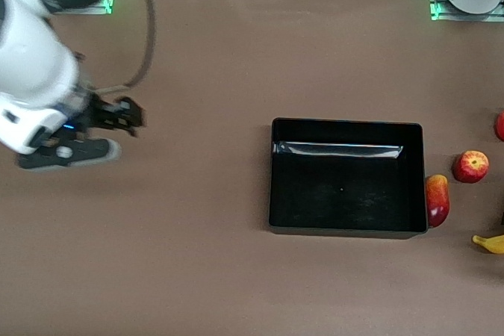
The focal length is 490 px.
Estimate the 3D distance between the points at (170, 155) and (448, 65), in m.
0.715
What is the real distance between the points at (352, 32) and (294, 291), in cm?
66.4
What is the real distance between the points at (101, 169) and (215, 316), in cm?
42.7
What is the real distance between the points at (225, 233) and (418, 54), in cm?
65.2
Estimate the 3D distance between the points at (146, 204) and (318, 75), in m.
0.517
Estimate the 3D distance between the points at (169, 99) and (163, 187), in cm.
22.5
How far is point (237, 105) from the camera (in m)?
1.180
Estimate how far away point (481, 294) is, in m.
1.028
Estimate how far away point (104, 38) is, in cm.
123.4
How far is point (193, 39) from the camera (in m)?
1.233
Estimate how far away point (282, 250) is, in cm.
106.2
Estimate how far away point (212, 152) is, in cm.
113.5
